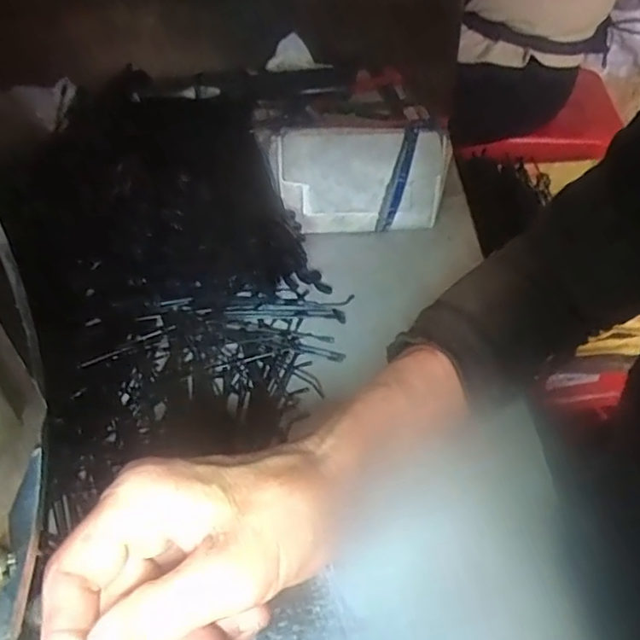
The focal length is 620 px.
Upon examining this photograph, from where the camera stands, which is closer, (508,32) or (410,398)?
(410,398)

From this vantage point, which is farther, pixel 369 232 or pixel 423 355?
pixel 369 232

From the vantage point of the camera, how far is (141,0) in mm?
531

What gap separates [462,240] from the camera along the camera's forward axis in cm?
46.0

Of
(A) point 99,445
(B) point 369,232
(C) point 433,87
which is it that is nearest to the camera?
(A) point 99,445

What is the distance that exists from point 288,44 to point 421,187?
0.184m

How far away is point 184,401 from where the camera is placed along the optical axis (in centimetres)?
35.7

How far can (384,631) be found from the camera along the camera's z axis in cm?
27.1

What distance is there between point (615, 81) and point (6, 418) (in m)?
1.530

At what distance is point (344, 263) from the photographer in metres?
0.446

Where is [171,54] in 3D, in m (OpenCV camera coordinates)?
(-0.129, -0.230, 0.540)

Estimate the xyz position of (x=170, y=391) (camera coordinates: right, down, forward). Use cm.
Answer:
(-8.7, 4.1, 36.0)

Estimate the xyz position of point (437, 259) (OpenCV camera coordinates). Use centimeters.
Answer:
(8.3, -4.3, 44.2)

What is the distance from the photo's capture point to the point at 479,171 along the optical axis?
2.906ft

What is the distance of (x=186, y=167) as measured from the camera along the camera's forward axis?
42.7cm

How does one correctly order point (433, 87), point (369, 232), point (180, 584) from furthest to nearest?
point (433, 87) > point (369, 232) > point (180, 584)

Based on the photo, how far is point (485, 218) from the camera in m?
0.891

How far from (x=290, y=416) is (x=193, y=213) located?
0.478ft

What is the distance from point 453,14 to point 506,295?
33.6 centimetres

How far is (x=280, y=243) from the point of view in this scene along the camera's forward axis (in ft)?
1.348

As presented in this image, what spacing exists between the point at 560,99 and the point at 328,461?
98.6cm

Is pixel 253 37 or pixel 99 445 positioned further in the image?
pixel 253 37
